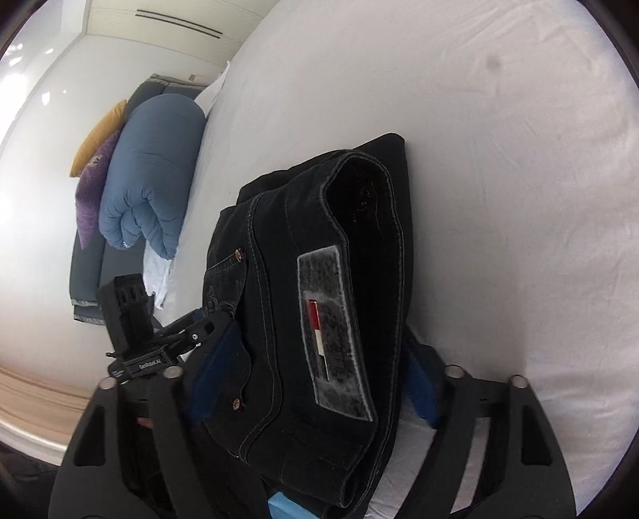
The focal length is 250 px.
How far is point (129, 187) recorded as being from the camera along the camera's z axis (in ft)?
2.558

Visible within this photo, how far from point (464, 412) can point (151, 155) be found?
1.198 m

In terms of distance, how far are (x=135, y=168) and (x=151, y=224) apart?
302 mm

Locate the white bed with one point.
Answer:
[499, 200]

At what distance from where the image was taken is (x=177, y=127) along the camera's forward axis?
3.062ft

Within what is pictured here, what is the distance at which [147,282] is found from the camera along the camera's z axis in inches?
53.72

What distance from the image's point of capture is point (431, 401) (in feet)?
0.212

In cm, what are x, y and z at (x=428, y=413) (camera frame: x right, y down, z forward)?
(3.7, 5.0, 6.4)

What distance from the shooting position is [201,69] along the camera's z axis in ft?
7.235

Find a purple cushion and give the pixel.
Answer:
(94, 188)

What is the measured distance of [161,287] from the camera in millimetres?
1260

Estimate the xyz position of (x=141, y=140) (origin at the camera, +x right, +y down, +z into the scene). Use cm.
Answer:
(-81.0, -56.6, 82.4)

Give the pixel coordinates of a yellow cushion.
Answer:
(98,136)

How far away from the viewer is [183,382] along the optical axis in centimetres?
6.8

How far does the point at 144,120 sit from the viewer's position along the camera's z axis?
859 mm

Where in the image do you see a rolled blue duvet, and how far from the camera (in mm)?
(152, 172), 815 mm

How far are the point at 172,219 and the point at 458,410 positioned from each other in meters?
1.138

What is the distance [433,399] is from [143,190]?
1.106m

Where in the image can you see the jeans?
[320, 280]
